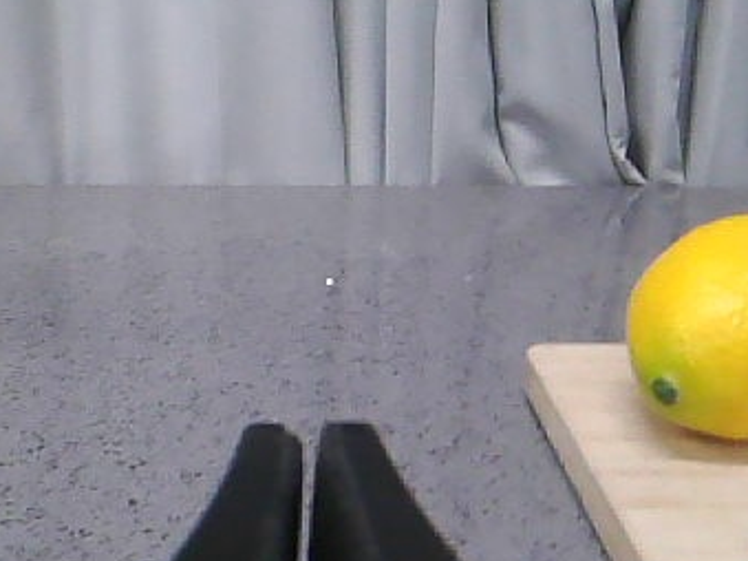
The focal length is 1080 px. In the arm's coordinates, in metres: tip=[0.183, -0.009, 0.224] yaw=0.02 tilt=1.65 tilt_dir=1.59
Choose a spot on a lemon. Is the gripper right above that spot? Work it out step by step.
Lemon: at (746, 312)
Going straight down, the gripper lands: below the image
Gap right in the image ~ 0.136 m
Gap up in the image ~ 0.202 m
Image right, in the arm's axes = (cos(yaw), sin(yaw)) = (cos(0.02), sin(0.02)) = (1.000, 0.020)
Image up, in the arm's axes = (-sin(yaw), cos(yaw)) = (-0.020, 1.000)
Move = gap right * image right + gap up * image up = 0.136 * (1.000, 0.020) + 0.202 * (-0.020, 1.000) = (0.132, 0.205) m
Goal = tip + move = (0.183, -0.009) + (0.132, 0.205) = (0.315, 0.196) m
Distance to move = sqrt(0.132**2 + 0.205**2) = 0.244 m
Lined up (within 0.02 m)? 0.244 >= 0.02, so no
